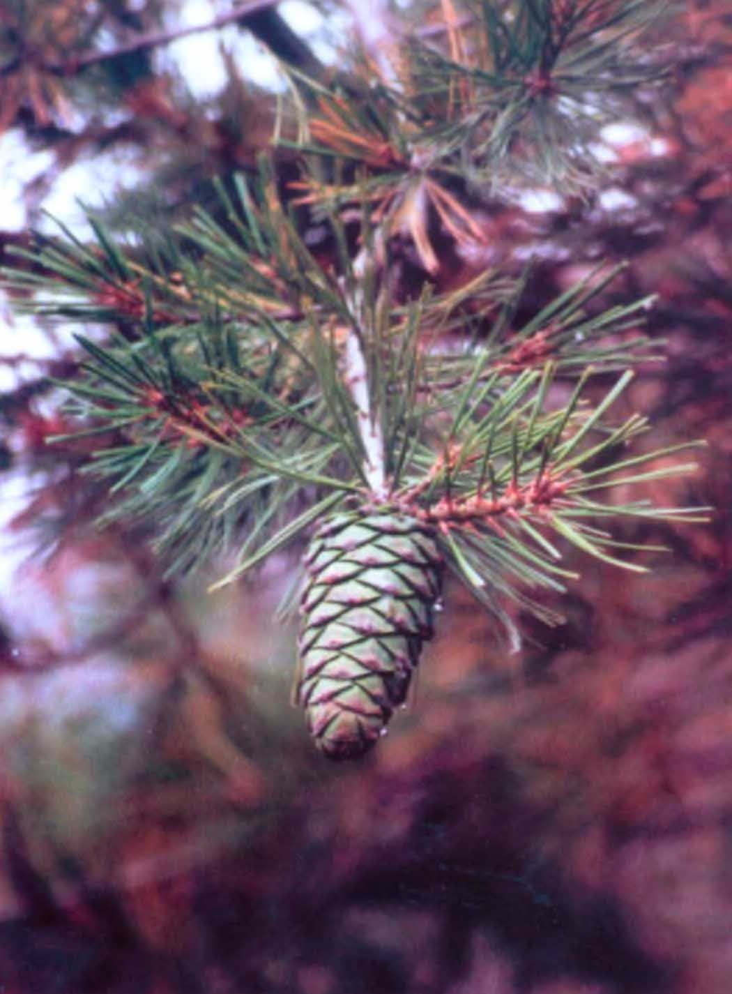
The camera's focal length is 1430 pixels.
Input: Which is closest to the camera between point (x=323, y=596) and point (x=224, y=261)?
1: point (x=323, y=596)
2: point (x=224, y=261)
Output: 1
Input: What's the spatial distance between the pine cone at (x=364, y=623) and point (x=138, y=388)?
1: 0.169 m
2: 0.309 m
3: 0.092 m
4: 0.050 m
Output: 1
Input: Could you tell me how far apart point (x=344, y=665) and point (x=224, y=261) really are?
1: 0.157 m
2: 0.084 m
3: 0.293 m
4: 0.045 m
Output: 3
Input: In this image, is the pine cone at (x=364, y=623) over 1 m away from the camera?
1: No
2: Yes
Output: 1
